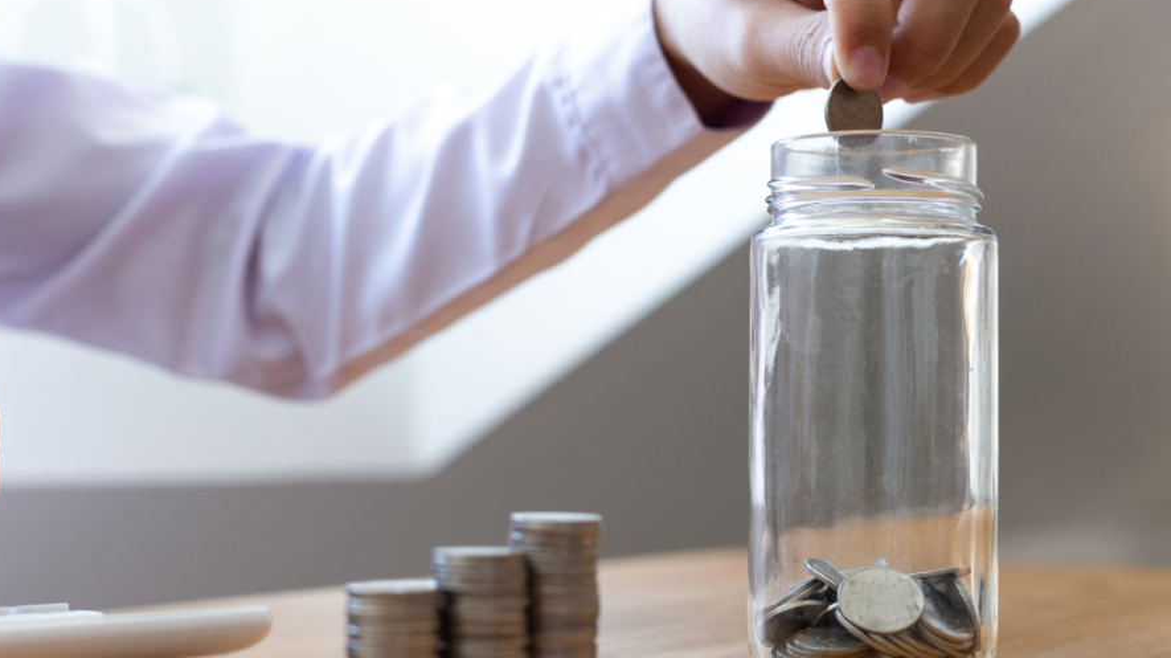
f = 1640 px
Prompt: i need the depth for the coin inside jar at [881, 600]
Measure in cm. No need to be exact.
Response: 42 cm

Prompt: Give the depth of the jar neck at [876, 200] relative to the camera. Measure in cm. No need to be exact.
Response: 44 cm

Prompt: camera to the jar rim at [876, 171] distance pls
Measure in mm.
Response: 438 mm

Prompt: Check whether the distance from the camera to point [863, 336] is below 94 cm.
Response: yes

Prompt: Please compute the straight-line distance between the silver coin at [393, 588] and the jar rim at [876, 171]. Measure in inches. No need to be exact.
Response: 7 in

